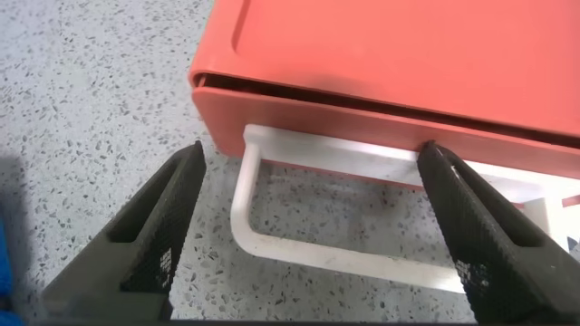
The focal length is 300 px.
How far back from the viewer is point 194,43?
215mm

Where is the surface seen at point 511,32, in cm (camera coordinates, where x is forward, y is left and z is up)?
(13.0, -10.0, 6.0)

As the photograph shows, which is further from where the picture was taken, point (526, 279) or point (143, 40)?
point (143, 40)

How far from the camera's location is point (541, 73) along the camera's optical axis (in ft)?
0.399

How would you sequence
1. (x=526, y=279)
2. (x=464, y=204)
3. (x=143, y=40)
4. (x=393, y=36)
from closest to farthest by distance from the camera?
(x=526, y=279) → (x=464, y=204) → (x=393, y=36) → (x=143, y=40)

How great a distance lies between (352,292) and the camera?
0.160m

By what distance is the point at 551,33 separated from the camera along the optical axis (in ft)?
0.430

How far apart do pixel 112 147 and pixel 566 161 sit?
0.767 feet

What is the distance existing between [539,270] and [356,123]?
70mm

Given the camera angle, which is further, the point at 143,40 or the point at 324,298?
the point at 143,40

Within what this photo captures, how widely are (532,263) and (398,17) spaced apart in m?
0.108

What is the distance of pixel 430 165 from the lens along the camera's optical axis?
115mm

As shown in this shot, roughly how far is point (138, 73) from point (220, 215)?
119 mm

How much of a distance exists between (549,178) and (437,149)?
6.3cm

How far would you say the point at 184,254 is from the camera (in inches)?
6.48

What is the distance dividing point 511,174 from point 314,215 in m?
0.099

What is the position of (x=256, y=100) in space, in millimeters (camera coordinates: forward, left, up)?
(111, 12, 25)

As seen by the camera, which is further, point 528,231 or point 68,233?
point 68,233

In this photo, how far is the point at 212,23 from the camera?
123 millimetres

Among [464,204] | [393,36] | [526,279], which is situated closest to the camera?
[526,279]

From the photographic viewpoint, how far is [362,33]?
0.126m

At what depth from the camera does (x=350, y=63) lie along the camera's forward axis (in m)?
0.119

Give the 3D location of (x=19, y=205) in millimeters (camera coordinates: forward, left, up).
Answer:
(171, 158, -23)
